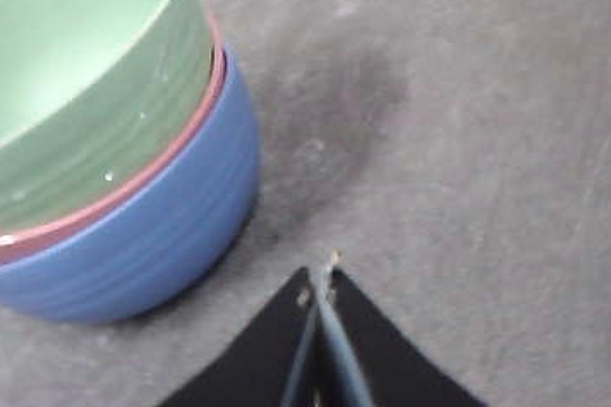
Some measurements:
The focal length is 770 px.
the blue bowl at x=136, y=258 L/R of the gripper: left
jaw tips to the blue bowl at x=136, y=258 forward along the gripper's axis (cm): 14
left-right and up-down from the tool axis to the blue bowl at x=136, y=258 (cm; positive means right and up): [-7, -7]
